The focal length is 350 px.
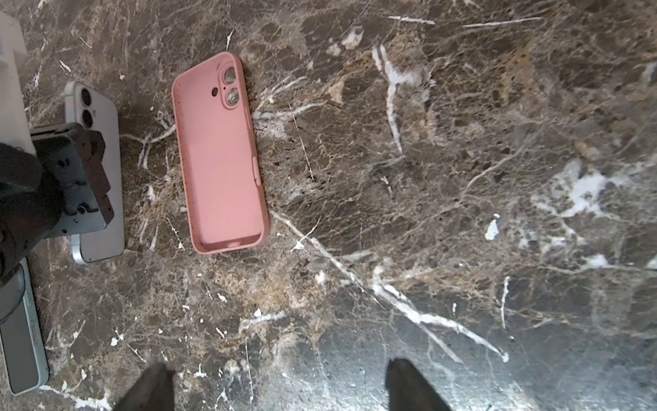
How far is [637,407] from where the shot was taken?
205 millimetres

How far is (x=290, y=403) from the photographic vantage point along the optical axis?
10.63 inches

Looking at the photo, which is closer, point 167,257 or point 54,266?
point 167,257

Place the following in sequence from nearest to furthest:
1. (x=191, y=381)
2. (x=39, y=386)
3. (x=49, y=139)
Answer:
(x=49, y=139) < (x=191, y=381) < (x=39, y=386)

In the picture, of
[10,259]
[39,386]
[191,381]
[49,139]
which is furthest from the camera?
[39,386]

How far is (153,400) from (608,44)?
0.253 meters

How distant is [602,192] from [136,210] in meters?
0.351

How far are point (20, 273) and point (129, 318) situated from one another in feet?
0.590

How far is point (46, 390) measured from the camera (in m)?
0.379

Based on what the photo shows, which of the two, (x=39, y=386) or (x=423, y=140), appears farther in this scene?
(x=39, y=386)

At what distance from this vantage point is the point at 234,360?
28.6 cm

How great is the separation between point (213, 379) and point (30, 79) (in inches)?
16.19

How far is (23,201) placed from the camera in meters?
0.180

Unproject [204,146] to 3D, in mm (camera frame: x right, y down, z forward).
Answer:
(-109, -48, 291)

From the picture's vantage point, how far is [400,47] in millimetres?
237

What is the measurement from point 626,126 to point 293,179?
0.623 feet

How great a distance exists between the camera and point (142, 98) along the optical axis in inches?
12.59

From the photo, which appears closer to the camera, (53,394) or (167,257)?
(167,257)

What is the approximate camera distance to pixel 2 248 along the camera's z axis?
16.2 centimetres

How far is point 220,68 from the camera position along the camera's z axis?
0.284 metres

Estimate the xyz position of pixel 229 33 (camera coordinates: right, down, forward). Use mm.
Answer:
(-86, -137, 284)

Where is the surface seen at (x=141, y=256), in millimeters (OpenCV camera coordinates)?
(-182, 46, 322)

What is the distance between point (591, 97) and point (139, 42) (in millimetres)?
361
